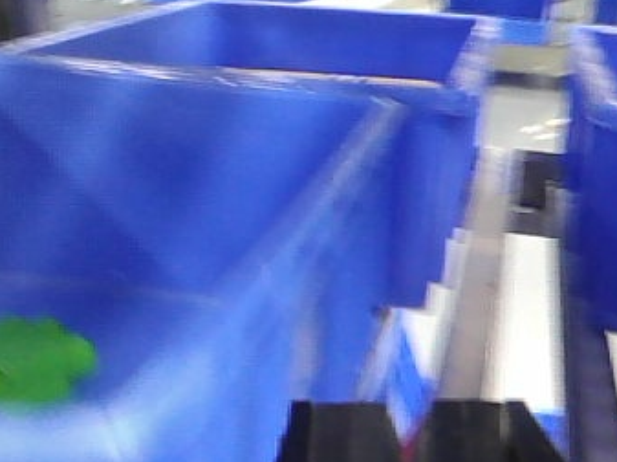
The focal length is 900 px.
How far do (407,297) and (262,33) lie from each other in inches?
16.41

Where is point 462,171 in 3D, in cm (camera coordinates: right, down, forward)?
(11.5, -4.4, 66.9)

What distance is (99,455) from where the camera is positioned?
0.211m

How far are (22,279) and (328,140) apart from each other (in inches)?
9.55

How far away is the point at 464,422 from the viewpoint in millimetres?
108

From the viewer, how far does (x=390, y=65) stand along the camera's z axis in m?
0.935

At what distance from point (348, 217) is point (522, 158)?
0.574 meters

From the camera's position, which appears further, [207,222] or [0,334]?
[207,222]

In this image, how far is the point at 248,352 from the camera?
0.288 meters

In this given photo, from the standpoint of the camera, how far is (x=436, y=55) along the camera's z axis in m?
0.922

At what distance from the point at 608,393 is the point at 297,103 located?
26.3 centimetres

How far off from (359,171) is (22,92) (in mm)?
282

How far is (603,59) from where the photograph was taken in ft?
2.739

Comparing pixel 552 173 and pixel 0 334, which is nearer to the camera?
pixel 0 334

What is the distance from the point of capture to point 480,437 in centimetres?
10.5

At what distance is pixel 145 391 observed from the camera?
22.1cm

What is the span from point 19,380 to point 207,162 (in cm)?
18.5

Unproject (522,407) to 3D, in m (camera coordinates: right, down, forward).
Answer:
(0.027, 0.022, 0.111)

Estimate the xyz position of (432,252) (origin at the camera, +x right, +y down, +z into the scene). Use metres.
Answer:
(0.087, 0.015, 0.629)

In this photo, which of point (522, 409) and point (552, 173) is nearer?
point (522, 409)

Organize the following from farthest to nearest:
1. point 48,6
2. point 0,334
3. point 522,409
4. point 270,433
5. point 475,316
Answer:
1. point 48,6
2. point 475,316
3. point 0,334
4. point 270,433
5. point 522,409

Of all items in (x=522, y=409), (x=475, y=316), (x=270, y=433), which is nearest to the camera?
(x=522, y=409)

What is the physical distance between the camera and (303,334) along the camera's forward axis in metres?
0.383
